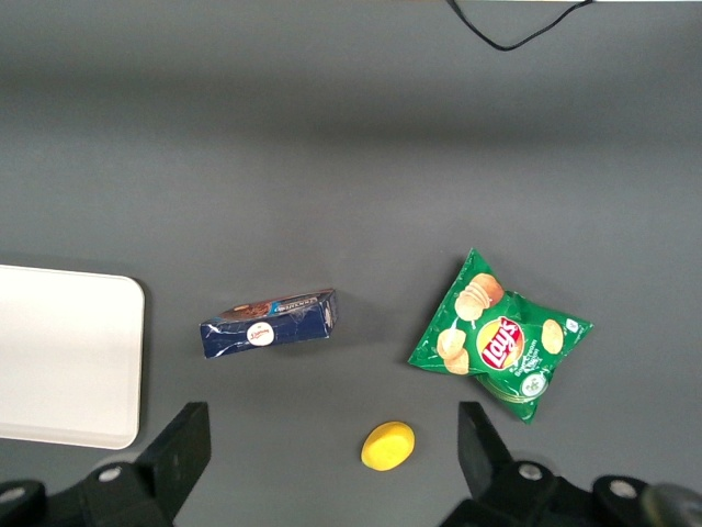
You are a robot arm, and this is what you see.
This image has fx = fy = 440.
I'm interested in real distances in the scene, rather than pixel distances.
[request] Distance, the spot at [114, 307] to the spot at [275, 267]?
[reply] 0.23 m.
[request] Let me know the depth of the spot at [275, 267].
[reply] 0.59 m.
[request] What is the depth value of the spot at [114, 307]?
[reply] 0.60 m.
[request] distance between the spot at [363, 126] and the spot at [451, 439]?
[reply] 0.46 m.
